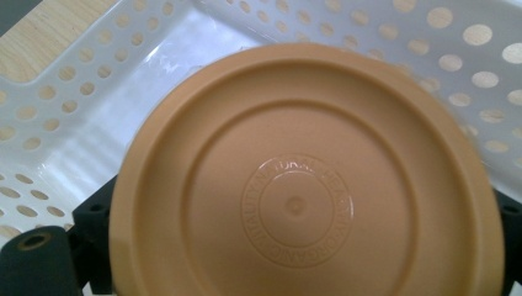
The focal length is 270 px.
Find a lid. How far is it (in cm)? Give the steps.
Location: (303, 188)
Opposite edges: (122, 170), (483, 170)
Apparent span = 483 - 122 = 361 px
Real span ~ 9.2 cm
Depth = focal length * real span / apparent span = 270 * 9.2 / 361 = 6.9 cm
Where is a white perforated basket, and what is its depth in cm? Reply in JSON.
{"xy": [73, 114], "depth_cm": 15.8}
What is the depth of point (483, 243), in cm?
6.3
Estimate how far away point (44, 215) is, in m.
0.132
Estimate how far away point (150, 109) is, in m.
0.167
